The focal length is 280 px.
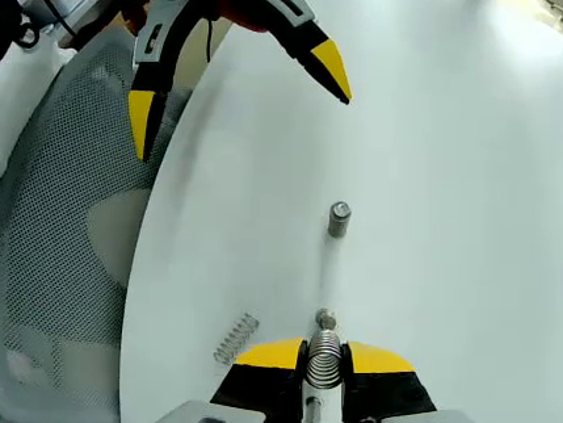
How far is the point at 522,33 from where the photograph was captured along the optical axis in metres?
0.32

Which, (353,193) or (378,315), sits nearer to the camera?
(378,315)

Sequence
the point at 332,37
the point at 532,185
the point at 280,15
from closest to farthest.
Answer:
the point at 280,15, the point at 532,185, the point at 332,37

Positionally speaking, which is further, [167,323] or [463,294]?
[167,323]

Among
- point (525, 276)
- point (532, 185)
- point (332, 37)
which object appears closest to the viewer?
point (525, 276)

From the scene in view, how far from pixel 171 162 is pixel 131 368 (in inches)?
9.04

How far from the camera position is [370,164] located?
26.4 cm

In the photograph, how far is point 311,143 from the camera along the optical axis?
11.00 inches

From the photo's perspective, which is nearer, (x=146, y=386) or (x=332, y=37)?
(x=146, y=386)

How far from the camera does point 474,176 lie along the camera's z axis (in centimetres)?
24.6

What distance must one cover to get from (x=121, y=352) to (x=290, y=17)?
34.4 cm

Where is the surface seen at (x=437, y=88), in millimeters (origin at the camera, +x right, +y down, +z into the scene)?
(194, -158, 288)

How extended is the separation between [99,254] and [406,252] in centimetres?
32.1

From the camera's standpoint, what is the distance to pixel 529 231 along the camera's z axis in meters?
0.22

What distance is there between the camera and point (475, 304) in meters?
0.21

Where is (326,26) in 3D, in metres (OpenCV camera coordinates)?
(0.057, -0.275, 0.344)

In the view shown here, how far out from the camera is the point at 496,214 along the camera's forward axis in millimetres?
230

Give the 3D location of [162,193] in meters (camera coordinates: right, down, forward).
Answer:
(-0.131, -0.019, 0.283)

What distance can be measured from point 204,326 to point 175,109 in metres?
0.26

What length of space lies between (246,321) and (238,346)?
0.03 m

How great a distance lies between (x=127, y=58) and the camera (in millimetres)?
257

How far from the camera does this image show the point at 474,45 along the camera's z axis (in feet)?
1.02

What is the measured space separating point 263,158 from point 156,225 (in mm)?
132
